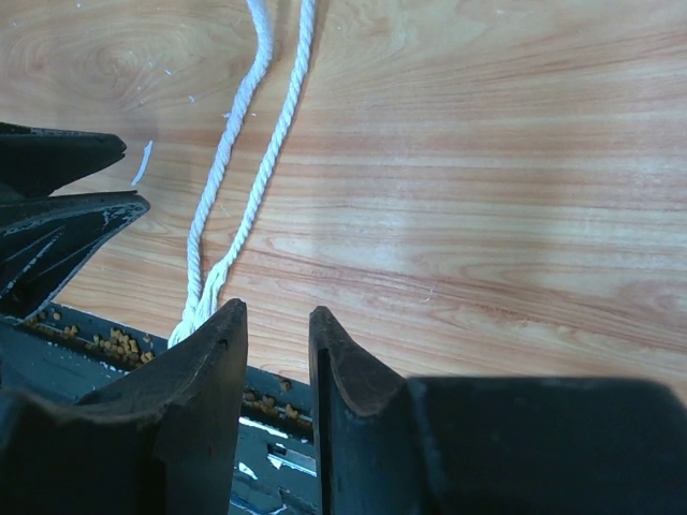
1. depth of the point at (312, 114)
The depth is 20.9 centimetres.
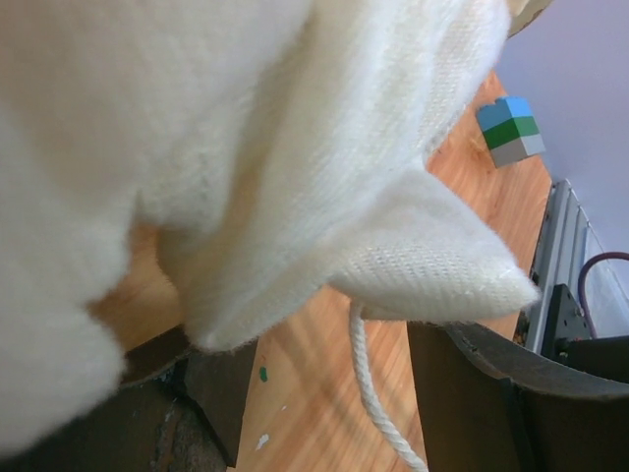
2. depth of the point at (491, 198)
The depth is 37.7 centimetres.
